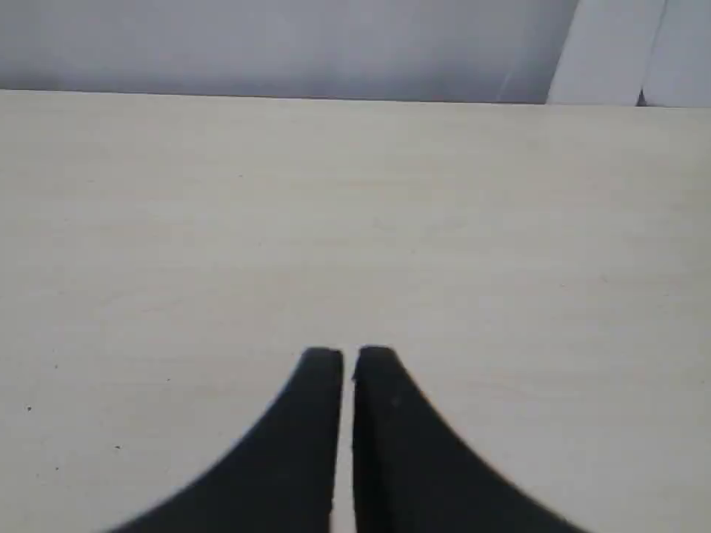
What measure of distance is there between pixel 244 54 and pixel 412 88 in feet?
0.591

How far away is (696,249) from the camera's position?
0.501 m

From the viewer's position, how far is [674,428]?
353mm

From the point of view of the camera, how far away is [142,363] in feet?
1.175

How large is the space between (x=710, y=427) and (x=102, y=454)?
0.306 m

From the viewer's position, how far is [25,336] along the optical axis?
36.8 cm

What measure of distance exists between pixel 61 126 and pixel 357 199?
0.934 ft

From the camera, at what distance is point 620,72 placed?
0.721 meters

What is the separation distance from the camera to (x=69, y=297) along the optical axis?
398 mm

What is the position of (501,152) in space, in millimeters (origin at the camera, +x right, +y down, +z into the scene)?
(136, -107, 619)

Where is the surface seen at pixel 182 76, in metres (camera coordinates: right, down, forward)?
(-0.178, -0.196, 0.676)

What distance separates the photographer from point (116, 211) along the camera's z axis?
48.1cm

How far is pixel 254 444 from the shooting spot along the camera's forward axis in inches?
3.22

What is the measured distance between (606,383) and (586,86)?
453 millimetres

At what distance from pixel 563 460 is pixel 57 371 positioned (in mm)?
262

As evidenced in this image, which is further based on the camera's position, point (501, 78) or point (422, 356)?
point (501, 78)

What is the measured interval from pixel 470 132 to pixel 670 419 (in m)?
0.367

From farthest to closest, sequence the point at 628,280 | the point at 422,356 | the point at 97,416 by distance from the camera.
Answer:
the point at 628,280
the point at 422,356
the point at 97,416

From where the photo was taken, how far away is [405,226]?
496 mm

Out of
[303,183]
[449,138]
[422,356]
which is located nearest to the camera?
[422,356]

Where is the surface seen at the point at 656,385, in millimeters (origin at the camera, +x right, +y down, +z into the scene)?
(167, 66, 378)

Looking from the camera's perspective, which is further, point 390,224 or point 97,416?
point 390,224

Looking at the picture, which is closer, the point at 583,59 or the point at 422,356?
the point at 422,356
